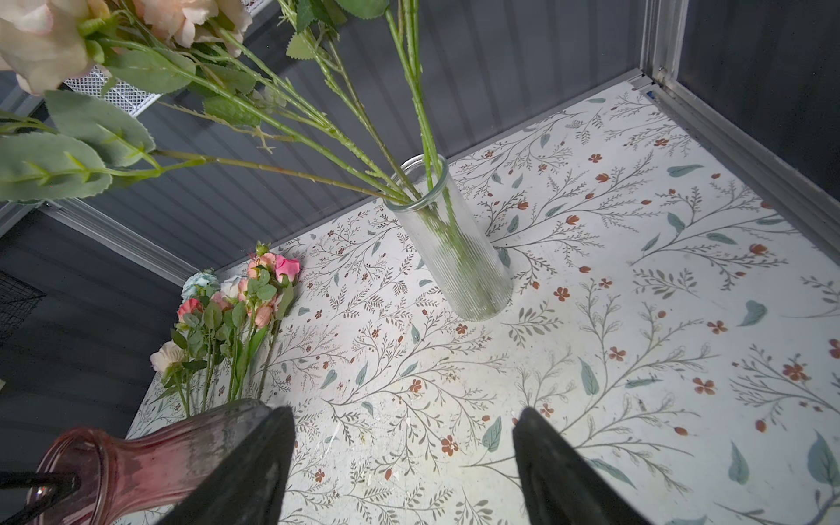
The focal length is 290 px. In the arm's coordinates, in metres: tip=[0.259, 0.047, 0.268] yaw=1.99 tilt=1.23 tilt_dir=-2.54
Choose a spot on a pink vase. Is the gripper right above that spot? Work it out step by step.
Pink vase: pixel (138, 474)
Spot straight below the gripper: (534, 491)
Error right in the image ≈ -0.312 m
Error up in the image ≈ 0.014 m
Image right, in the arm's axes = (cos(yaw), sin(yaw)) = (cos(1.99), sin(1.99)) = (-0.407, 0.913)
Image up, in the arm's axes = (-sin(yaw), cos(yaw)) = (-0.913, -0.407)
Move = error right · image right + error up · image up = -0.312 · (-0.407, 0.913) + 0.014 · (-0.913, -0.407) = (0.114, -0.291) m
Goal = tip + move = (0.259, 0.047) + (0.114, -0.291) = (0.373, -0.244) m
Length of the move = √(0.114² + (-0.291)²) = 0.313 m
Lined up (within 0.02 m)? 0.313 ≥ 0.02, so no
